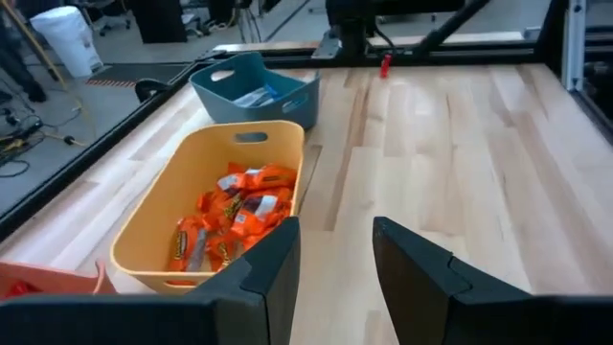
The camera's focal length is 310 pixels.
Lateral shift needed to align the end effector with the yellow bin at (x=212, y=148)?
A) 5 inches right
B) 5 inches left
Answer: B)
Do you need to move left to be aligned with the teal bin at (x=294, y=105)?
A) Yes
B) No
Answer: A)
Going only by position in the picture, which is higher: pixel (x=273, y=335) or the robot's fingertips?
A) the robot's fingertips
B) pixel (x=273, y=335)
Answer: A)
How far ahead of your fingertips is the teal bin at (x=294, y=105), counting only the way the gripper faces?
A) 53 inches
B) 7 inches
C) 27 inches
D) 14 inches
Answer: D)
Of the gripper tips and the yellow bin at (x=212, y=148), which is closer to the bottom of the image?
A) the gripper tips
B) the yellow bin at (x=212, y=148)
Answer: A)
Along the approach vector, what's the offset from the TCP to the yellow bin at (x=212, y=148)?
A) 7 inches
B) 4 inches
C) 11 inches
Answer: C)
